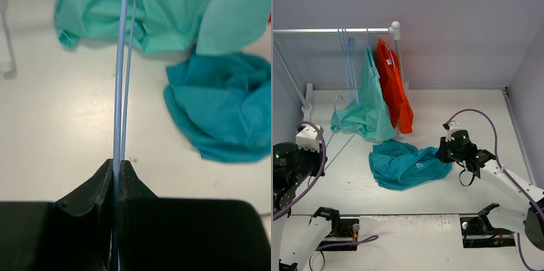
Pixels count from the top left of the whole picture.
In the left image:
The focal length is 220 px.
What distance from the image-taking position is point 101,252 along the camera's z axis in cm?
7.3

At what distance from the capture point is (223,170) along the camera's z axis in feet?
1.45

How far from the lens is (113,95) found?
46.8cm

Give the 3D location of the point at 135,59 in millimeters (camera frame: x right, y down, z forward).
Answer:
(0, -165, 482)

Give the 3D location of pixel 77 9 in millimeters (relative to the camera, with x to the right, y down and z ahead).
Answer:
(-111, -242, 419)

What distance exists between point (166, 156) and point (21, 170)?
298 millimetres

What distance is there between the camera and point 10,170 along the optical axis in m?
0.44

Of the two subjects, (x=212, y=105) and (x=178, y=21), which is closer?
(x=212, y=105)

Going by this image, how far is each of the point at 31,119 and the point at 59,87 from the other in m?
0.09

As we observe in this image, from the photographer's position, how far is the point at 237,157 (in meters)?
0.43

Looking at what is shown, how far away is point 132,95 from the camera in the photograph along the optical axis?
1.534 feet

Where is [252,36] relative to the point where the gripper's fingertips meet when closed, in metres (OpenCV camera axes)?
(0.174, -0.155, 0.161)

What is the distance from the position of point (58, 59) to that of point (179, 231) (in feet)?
1.70

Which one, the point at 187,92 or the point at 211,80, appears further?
the point at 211,80

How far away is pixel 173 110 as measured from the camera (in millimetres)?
446

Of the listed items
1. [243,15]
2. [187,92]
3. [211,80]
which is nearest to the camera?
[243,15]

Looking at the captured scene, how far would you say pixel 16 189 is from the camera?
43.2 cm

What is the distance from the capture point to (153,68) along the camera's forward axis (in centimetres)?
47.8

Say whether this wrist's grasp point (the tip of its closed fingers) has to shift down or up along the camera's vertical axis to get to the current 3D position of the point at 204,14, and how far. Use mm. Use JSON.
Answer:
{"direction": "up", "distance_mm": 197}

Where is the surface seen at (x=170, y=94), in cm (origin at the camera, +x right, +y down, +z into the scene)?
(6.9, -8.2, 44.7)

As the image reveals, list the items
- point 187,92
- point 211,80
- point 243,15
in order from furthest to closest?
point 211,80
point 187,92
point 243,15

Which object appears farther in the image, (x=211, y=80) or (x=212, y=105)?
(x=211, y=80)

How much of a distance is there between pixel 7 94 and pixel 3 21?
0.572ft

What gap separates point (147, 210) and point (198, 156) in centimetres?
43.2

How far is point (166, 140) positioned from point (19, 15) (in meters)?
0.45

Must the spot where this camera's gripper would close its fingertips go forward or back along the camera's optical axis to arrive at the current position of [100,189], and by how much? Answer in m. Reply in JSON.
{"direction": "back", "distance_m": 0.058}

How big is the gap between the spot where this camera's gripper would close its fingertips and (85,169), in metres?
0.31
